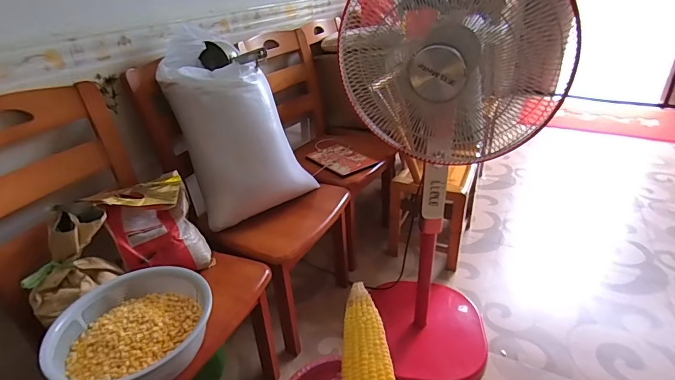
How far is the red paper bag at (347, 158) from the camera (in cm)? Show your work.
Edges: (305, 156), (379, 162)
Real span: about 28.3 cm
Apparent span = sqrt((379 - 305)^2 + (162 - 156)^2) = 74 px
Focal length: about 390 px
Distance from the camera = focal length * real span / apparent span = 390 * 28.3 / 74 = 149.1 cm
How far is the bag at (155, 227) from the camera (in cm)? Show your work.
Edges: (163, 174), (202, 270)
Real span: about 25.6 cm
Apparent span = sqrt((202 - 163)^2 + (270 - 174)^2) = 104 px
Distance from the camera = focal length * real span / apparent span = 390 * 25.6 / 104 = 96.0 cm
